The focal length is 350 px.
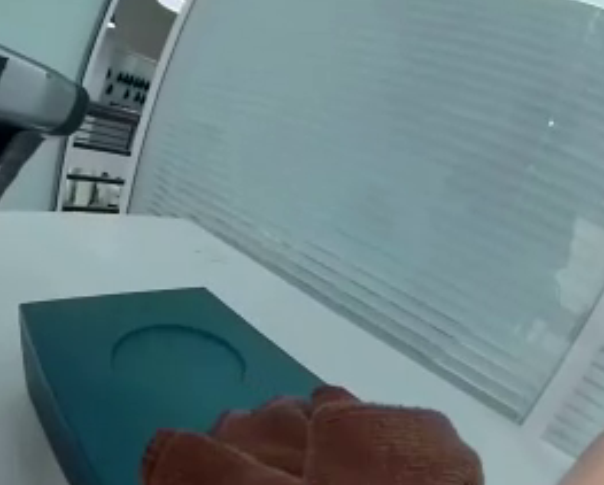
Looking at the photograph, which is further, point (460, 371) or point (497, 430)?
point (460, 371)

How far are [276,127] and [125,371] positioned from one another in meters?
0.579

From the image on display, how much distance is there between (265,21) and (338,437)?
2.771ft

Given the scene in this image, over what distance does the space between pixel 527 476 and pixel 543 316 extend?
206 mm

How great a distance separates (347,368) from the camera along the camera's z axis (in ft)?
1.314

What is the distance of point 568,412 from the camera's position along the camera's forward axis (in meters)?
0.322

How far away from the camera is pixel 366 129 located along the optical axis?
55.9 cm

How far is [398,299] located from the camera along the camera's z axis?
50.6cm

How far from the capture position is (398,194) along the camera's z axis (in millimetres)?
518

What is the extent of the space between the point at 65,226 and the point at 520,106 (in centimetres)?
70.2

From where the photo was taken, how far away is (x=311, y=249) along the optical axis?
0.616 m

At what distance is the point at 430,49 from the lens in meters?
0.497

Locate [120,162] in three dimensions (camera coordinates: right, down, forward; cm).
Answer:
(-108.8, -50.0, 207.7)

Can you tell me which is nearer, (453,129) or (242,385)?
(242,385)

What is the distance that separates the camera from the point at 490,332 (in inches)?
16.23

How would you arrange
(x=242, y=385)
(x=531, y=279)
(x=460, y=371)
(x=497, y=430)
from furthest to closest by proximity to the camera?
(x=460, y=371), (x=531, y=279), (x=497, y=430), (x=242, y=385)

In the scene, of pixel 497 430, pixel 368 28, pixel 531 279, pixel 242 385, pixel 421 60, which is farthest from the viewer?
pixel 368 28

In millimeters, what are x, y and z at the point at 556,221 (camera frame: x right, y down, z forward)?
(317, -39, 368)

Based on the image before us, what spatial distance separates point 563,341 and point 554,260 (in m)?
0.107

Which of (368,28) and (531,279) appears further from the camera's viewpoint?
(368,28)

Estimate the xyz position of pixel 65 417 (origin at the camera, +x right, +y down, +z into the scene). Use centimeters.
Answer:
(-11.4, 7.4, 13.8)

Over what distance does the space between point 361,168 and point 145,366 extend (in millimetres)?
455

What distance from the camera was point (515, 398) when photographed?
377 millimetres
